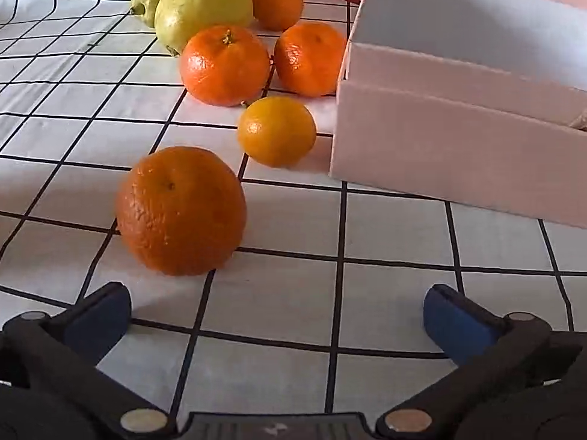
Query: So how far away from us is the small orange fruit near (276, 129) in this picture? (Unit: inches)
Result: 7.6 inches.
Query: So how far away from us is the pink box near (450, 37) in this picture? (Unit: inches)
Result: 12.5 inches.
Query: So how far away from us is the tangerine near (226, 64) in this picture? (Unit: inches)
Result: 8.8 inches.
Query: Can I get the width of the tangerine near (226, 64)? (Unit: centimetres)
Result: 4.9 centimetres.
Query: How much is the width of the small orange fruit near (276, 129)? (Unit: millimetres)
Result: 33 millimetres.
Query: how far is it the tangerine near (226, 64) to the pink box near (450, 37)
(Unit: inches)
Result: 7.6 inches.
